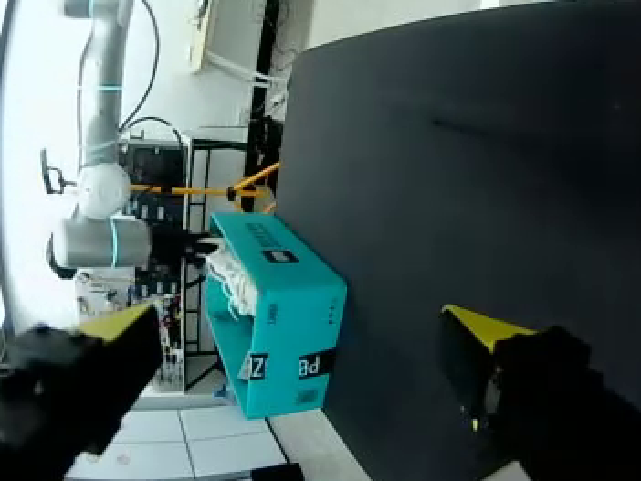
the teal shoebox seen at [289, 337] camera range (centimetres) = 62.1
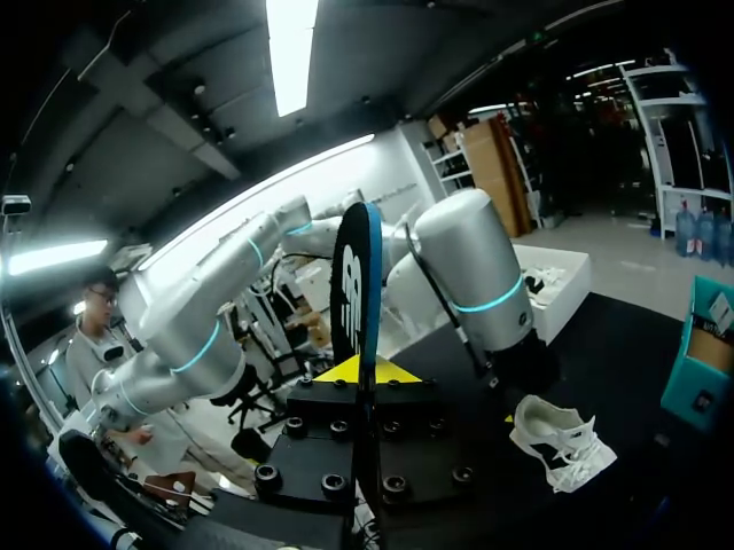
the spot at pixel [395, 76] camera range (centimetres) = 340.4
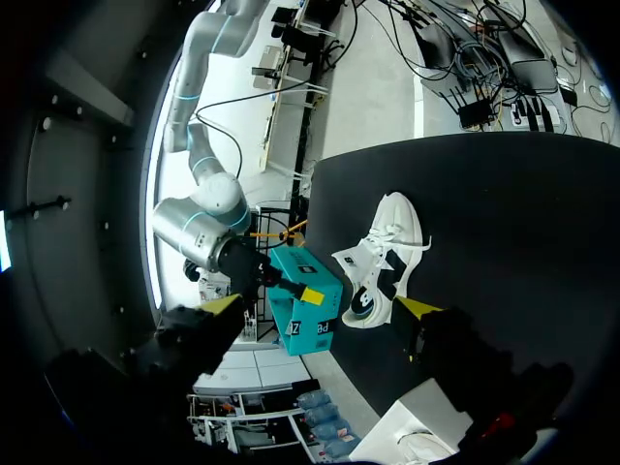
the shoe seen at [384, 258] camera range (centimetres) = 34.2
